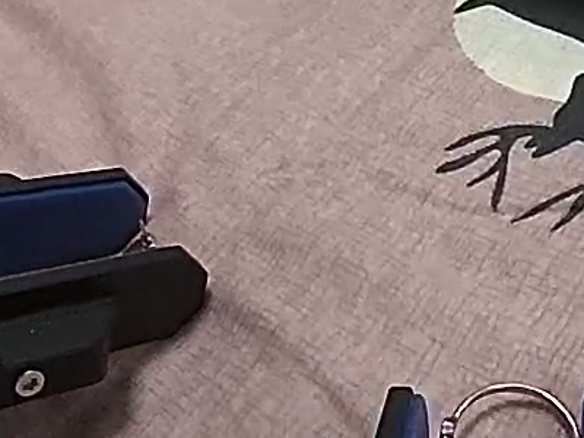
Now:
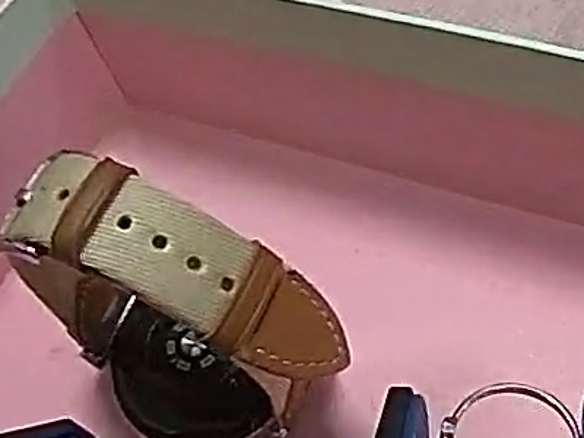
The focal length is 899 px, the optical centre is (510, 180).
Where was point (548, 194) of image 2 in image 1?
out of view
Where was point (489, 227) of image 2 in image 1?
out of view
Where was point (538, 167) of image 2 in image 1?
out of view
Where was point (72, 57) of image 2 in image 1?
out of view
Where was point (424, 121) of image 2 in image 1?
out of view
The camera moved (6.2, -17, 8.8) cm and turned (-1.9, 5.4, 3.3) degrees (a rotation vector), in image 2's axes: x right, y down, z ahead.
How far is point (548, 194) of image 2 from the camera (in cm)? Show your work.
In image 1: out of view, so can't triangulate
Estimated depth ≈ 17.1 cm
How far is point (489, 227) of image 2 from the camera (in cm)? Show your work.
In image 1: out of view, so can't triangulate
Estimated depth ≈ 17.7 cm
